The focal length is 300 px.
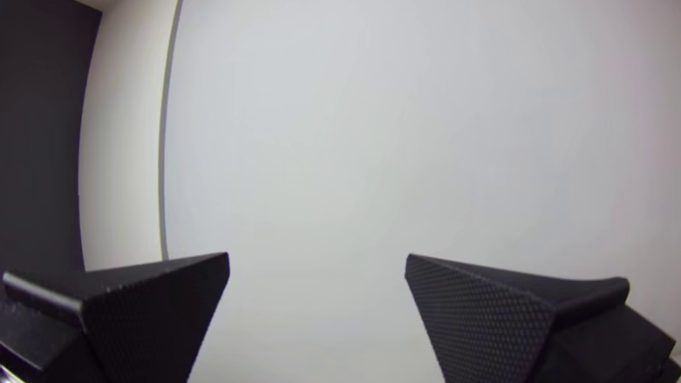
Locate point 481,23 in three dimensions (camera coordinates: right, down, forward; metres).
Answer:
(0.315, -0.359, 0.530)

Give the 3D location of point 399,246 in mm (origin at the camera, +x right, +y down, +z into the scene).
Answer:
(113, 104, 560)

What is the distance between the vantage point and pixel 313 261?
1.967 feet

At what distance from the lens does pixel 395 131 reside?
57.4 centimetres

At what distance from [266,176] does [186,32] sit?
0.533 m

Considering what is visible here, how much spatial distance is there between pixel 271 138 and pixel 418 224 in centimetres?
35.4

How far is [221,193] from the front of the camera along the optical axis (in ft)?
2.148

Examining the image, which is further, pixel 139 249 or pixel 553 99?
pixel 139 249

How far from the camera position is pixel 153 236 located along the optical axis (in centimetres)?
73.0

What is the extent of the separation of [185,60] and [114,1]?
0.721 m

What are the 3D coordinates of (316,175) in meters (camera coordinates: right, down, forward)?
(-0.047, -0.031, 0.602)

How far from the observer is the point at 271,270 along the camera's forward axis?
0.621 meters

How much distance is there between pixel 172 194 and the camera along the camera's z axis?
69.4 centimetres

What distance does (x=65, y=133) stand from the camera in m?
0.810

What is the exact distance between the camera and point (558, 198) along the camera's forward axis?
0.485m

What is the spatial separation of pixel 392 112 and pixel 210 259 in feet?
1.777

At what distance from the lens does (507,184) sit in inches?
20.21

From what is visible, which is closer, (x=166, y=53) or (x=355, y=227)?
(x=355, y=227)

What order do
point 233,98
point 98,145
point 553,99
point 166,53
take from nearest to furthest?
1. point 553,99
2. point 233,98
3. point 166,53
4. point 98,145

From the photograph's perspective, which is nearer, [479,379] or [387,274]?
[479,379]

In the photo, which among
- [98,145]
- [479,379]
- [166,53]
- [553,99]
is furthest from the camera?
[98,145]

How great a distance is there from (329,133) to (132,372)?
0.582 meters

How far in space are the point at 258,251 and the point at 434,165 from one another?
15.93 inches
